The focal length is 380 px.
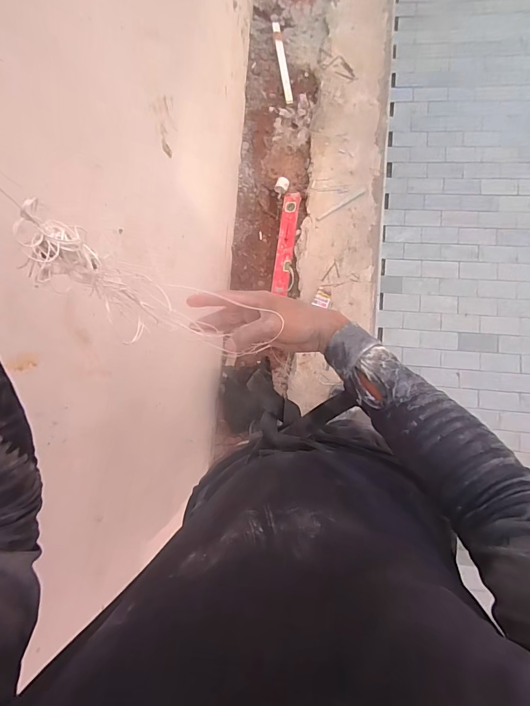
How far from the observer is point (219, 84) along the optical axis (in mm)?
1155

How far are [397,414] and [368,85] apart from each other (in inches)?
60.00

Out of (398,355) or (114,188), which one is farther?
(398,355)

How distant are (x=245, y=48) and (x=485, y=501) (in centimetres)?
174.5

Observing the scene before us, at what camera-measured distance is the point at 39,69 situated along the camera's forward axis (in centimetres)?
44.3

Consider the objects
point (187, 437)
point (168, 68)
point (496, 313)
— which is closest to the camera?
point (168, 68)

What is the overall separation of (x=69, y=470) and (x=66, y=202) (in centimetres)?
37.5

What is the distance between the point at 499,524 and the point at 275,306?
0.270m

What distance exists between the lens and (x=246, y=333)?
0.410m

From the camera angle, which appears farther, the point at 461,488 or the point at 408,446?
the point at 408,446

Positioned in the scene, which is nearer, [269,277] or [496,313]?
[269,277]

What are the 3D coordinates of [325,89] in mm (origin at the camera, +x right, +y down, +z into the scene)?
(230, -1013, 1464)

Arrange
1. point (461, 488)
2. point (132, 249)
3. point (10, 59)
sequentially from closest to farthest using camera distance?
point (461, 488) → point (10, 59) → point (132, 249)

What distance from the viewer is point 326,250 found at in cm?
138.9

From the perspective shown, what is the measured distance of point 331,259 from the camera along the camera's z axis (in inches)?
54.50

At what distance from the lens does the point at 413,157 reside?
2209 millimetres

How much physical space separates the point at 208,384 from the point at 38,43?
0.946m

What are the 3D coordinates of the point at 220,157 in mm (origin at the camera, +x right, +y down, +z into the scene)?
(-142, -632, 1230)

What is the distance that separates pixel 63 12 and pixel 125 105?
147 mm

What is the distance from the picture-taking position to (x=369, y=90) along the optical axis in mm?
1424

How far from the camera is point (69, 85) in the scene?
49.1cm

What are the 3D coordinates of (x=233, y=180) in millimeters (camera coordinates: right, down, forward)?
(-117, -642, 1423)

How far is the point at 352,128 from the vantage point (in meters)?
1.428
